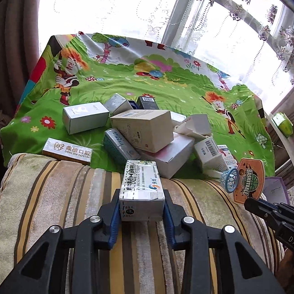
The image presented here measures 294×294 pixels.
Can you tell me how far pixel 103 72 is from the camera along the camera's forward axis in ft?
1.432

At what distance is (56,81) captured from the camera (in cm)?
30.4

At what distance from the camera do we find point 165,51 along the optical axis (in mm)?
553

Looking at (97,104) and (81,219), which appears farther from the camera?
(97,104)

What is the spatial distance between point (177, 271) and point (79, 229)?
0.285 feet

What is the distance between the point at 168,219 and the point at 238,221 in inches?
4.92

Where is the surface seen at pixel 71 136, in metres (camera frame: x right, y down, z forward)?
(-0.138, -0.021, 0.231)

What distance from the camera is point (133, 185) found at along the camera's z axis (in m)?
0.109

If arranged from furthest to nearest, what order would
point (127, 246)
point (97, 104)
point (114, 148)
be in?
point (97, 104) → point (114, 148) → point (127, 246)

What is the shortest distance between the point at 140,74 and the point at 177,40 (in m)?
0.320

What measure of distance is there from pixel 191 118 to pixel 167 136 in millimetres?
73

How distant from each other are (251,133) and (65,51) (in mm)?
718

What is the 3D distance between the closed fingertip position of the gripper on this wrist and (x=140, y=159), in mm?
102

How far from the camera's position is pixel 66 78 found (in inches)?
13.13

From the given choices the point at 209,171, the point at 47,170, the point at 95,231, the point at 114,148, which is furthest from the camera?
the point at 209,171

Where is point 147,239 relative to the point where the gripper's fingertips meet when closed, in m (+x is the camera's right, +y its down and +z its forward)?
(0.007, 0.035, -0.027)

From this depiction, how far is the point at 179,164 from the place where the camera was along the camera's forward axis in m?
0.221

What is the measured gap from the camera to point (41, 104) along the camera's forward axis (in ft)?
0.737

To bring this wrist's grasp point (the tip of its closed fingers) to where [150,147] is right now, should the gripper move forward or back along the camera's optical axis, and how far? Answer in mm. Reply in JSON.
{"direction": "forward", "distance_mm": 73}

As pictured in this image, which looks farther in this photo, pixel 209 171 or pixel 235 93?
pixel 235 93

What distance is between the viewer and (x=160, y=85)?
1.620 feet

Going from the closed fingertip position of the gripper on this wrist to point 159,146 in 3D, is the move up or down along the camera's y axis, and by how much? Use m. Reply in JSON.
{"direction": "up", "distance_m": 0.044}

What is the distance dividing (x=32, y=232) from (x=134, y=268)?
9.0 centimetres

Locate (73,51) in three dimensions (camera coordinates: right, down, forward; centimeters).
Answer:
(-23.7, -32.6, 33.7)

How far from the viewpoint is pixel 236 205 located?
0.516ft

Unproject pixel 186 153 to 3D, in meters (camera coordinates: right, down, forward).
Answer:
(0.067, 0.010, 0.230)

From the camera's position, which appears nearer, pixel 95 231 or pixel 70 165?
pixel 95 231
